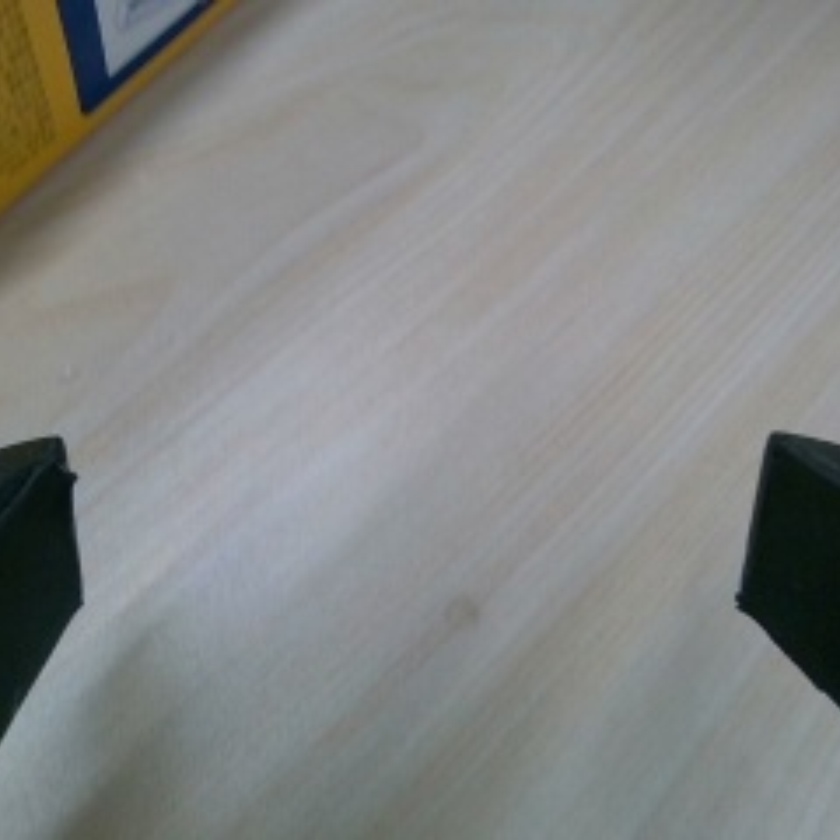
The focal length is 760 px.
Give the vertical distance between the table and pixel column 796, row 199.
approx. 0 millimeters
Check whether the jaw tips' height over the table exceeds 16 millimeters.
yes
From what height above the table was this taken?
approx. 128 millimeters
